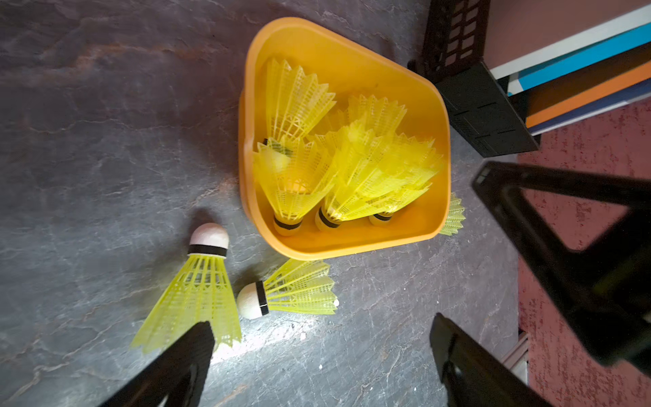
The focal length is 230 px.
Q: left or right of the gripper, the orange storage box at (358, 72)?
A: right
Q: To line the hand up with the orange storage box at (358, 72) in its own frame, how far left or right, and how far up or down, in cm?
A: right 3cm and up 9cm
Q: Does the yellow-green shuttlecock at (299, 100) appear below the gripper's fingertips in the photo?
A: no
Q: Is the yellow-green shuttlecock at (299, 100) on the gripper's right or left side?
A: left
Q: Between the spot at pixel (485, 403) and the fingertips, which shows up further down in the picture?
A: the spot at pixel (485, 403)
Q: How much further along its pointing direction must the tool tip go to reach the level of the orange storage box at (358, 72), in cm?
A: roughly 19cm
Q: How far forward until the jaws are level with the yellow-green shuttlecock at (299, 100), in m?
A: roughly 0.13m
